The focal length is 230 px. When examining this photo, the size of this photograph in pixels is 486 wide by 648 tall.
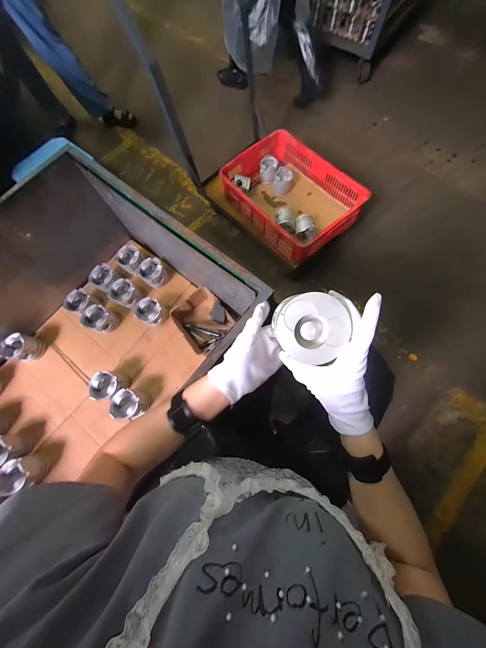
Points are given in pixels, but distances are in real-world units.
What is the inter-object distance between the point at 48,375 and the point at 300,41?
7.014 feet

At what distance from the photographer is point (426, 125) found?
60.20 inches

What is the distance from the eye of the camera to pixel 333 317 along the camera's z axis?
0.283 meters

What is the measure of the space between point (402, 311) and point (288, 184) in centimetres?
84.7

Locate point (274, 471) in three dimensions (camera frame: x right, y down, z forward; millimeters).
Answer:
(49, 228, 350)

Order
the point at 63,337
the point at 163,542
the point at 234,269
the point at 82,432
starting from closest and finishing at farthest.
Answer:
1. the point at 163,542
2. the point at 234,269
3. the point at 82,432
4. the point at 63,337

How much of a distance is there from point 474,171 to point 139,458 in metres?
2.197

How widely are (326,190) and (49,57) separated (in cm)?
164.5

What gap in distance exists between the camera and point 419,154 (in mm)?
1475

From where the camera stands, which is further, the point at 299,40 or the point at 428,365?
the point at 299,40

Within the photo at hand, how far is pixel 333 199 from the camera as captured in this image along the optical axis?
1.136 m

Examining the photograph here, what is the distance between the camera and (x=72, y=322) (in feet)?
2.929

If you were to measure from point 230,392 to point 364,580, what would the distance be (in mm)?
226

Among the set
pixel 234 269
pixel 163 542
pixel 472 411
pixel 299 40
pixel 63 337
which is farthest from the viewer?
pixel 299 40

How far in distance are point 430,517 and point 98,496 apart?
4.195ft

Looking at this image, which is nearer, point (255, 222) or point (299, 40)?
point (255, 222)

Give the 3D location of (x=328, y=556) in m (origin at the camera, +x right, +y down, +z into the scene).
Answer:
(0.083, 0.224, 0.218)

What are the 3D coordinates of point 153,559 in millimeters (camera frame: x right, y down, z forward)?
(-71, 186, 179)

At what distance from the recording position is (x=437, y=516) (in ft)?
2.971

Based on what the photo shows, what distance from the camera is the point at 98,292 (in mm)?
925

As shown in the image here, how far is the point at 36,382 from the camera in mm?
816

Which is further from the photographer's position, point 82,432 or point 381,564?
point 82,432

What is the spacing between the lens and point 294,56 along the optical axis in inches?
53.73
